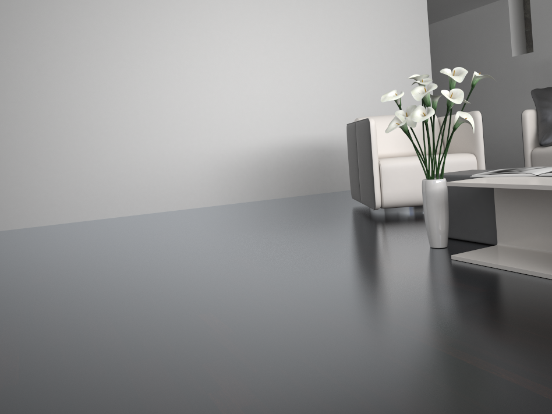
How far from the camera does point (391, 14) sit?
5612mm

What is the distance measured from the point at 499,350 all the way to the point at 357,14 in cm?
485

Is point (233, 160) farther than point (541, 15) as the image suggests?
No

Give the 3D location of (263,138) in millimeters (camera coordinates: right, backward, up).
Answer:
(-124, -5023, 678)

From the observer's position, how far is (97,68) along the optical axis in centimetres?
429

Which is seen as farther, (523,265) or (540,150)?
(540,150)

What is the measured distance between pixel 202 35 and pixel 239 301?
3540 mm

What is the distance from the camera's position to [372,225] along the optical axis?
3.10 m

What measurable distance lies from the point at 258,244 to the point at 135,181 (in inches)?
84.1

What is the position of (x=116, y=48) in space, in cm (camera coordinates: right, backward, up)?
(-139, -434, 138)

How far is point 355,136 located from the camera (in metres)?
3.80

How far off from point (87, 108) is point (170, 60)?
86cm

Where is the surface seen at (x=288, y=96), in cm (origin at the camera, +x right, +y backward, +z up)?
(13, -511, 112)

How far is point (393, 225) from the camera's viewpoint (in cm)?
307

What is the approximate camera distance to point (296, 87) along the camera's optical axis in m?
5.15

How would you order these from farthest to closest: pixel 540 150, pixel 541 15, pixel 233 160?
pixel 541 15 → pixel 233 160 → pixel 540 150

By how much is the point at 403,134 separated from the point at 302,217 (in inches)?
41.3

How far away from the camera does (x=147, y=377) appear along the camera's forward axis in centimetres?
122

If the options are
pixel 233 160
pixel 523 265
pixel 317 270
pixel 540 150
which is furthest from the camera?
pixel 233 160

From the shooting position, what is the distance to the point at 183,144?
4.67 metres

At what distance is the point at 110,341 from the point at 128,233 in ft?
6.80

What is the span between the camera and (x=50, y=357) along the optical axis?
1378 mm

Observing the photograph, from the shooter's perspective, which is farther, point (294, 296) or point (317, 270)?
point (317, 270)
